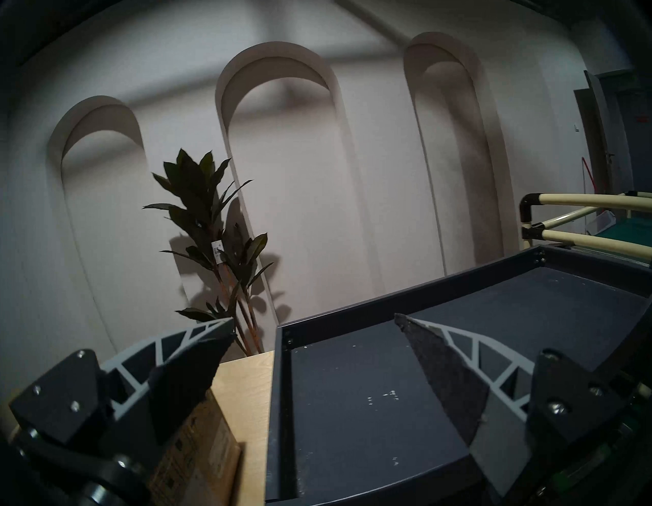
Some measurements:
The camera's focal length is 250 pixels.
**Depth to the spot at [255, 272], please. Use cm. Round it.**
The camera is 177 cm from the spot at [255, 272].

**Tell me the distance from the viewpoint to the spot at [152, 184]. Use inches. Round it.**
66 in or so.

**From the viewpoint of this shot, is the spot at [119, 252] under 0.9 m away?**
no

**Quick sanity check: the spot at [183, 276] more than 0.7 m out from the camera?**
yes

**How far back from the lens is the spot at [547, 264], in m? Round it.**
The depth is 0.55 m.

